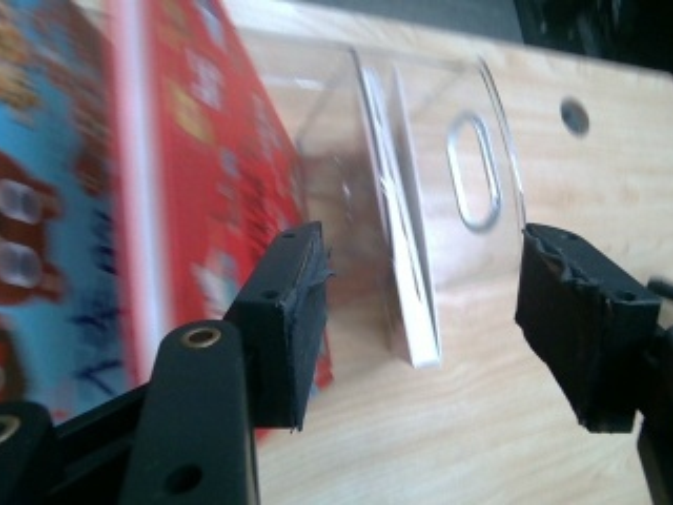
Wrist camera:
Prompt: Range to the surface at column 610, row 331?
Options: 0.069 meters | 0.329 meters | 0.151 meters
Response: 0.069 meters

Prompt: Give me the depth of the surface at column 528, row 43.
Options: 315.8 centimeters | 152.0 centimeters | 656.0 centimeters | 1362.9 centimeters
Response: 152.0 centimeters

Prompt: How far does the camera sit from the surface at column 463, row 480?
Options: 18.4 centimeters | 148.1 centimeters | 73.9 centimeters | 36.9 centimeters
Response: 36.9 centimeters

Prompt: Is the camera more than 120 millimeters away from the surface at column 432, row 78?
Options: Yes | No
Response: Yes

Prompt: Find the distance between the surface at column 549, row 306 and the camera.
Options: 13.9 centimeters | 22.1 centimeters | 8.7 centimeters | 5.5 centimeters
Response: 8.7 centimeters

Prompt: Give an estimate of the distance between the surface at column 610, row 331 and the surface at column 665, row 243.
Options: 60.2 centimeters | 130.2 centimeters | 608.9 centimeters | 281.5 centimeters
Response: 60.2 centimeters

